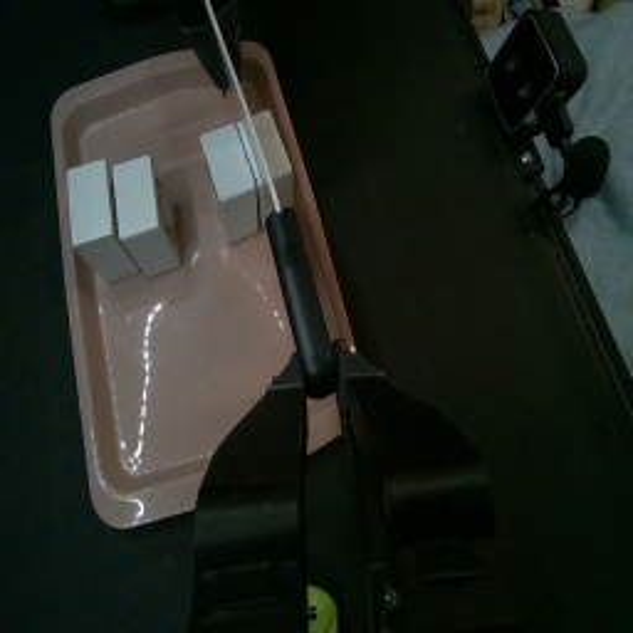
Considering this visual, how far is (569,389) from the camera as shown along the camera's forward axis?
232 millimetres

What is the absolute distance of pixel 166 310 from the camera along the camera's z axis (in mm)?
230

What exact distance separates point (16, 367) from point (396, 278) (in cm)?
22.6

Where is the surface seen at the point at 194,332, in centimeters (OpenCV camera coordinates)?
(-7.3, 0.6, 22.8)

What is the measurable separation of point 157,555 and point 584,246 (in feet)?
1.018

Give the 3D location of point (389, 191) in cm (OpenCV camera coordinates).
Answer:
(4.8, -6.4, 25.8)

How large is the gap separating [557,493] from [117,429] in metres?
0.247

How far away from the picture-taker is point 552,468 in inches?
8.64

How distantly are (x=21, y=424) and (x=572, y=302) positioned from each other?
332mm

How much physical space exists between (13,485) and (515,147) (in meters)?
0.346

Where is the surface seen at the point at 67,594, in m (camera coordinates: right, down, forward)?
(-0.125, 0.104, 0.193)

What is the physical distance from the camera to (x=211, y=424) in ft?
0.707

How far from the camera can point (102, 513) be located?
0.191m

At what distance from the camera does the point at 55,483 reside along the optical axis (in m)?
0.204

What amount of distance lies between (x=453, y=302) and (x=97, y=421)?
0.690ft

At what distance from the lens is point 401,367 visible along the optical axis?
0.753 ft

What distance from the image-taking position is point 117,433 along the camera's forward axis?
0.688 feet

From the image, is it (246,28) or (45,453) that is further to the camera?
(246,28)

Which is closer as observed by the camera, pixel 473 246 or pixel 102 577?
pixel 102 577

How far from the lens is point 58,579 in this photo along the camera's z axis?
7.64 inches
